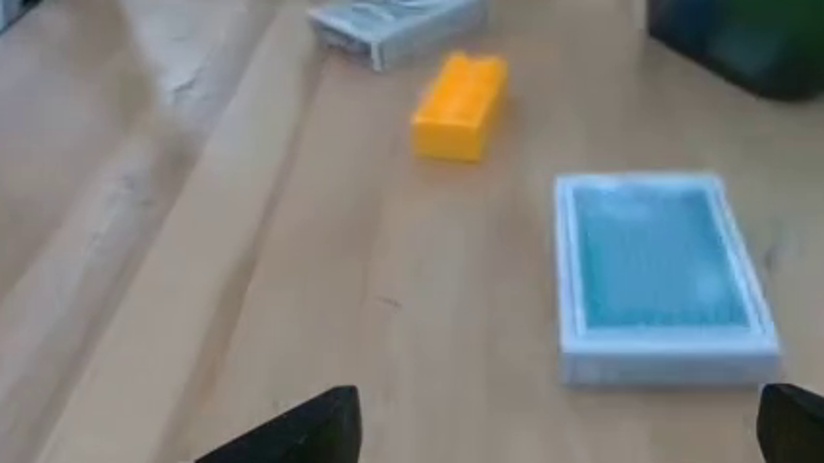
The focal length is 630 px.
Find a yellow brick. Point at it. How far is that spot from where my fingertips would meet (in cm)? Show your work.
Where the fingertips would meet: pixel (559, 410), depth ≈ 10.9 cm
Yellow brick: pixel (459, 107), depth ≈ 29.0 cm
Ahead = object depth - fingertip depth = 29.0 - 10.9 = 18.1 cm
Right of the fingertips ≈ -2.8 cm
Down from the fingertips ≈ -10.9 cm
Straight-line distance = √(ahead² + right² + down²) = √(18.1² + (-2.8)² + (-10.9)²) = 21.3 cm
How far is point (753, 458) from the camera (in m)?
0.183
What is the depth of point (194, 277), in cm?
24.5
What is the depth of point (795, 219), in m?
0.258
